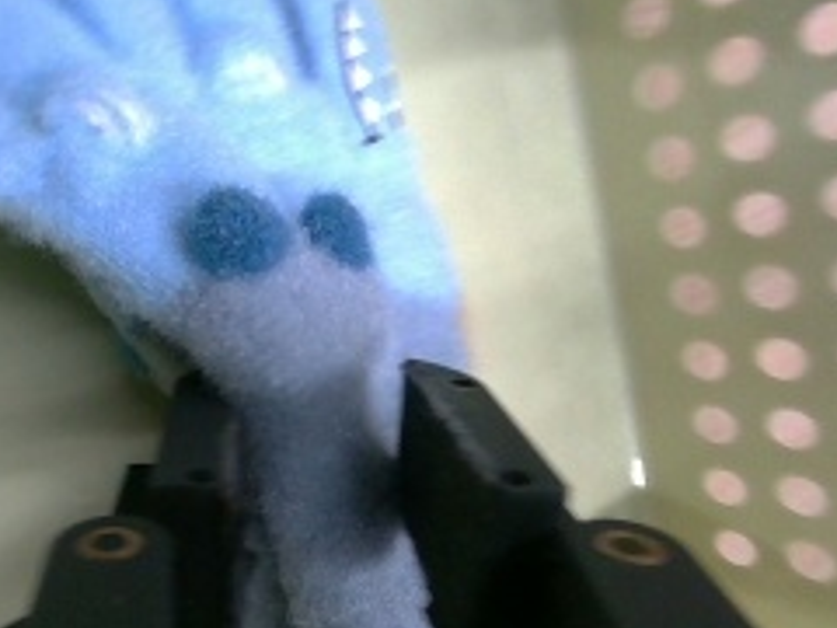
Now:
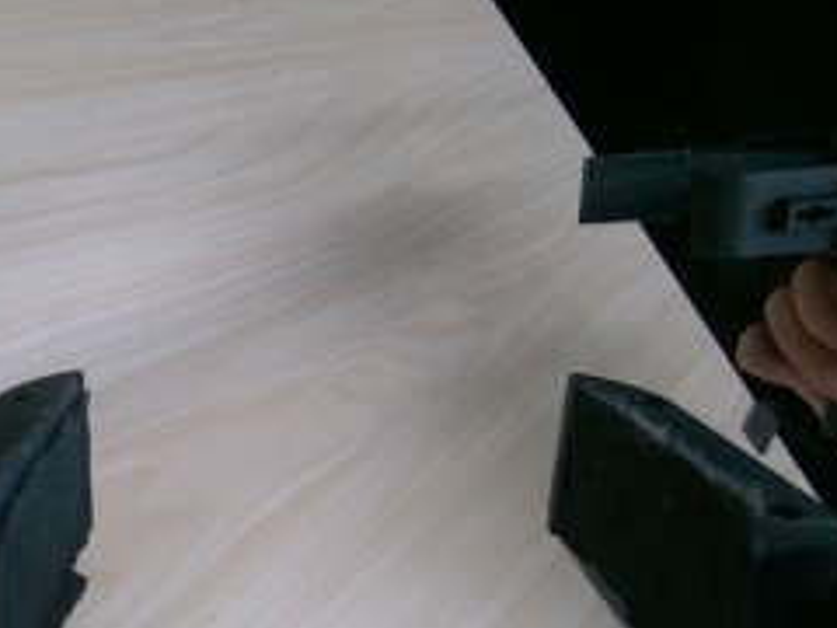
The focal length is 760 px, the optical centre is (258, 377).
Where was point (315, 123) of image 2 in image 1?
out of view
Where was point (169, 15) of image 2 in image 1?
out of view
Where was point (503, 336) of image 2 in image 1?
out of view
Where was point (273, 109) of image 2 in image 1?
out of view
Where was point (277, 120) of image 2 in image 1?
out of view
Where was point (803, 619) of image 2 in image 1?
on the gripper
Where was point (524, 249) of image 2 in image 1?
out of view
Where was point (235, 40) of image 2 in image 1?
out of view
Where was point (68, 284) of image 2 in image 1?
out of view
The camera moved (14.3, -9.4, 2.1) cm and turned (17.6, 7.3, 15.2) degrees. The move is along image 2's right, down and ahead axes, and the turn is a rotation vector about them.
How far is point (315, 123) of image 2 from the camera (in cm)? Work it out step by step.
In image 1: out of view, so can't triangulate
Depth by eye ≈ 36.6 cm
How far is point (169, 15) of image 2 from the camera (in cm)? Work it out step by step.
In image 1: out of view, so can't triangulate
Depth by eye ≈ 34.0 cm
